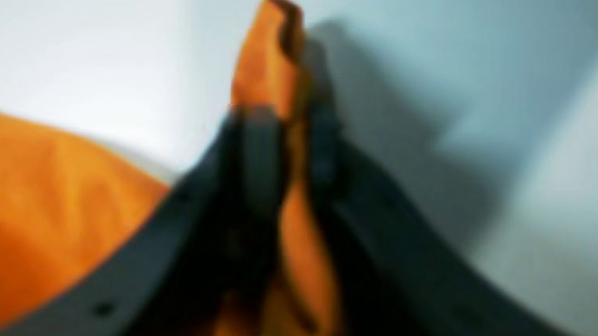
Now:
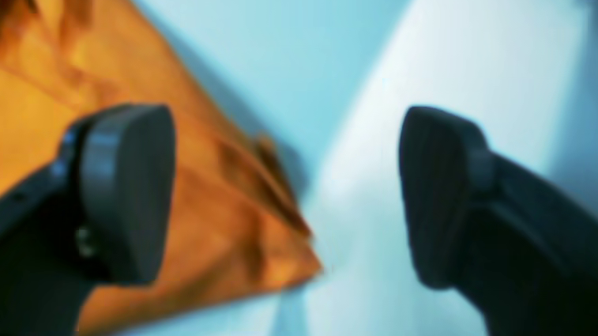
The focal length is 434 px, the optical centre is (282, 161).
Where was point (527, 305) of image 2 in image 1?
on the gripper
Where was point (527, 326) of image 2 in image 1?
on the gripper
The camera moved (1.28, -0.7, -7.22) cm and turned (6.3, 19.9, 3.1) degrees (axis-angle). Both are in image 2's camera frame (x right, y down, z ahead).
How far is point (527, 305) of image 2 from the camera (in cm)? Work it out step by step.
In image 1: it moves with the camera, so can't triangulate
Depth: about 6.4 cm
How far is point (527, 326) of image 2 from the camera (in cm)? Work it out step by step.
In image 1: it moves with the camera, so can't triangulate
Depth: about 6.4 cm
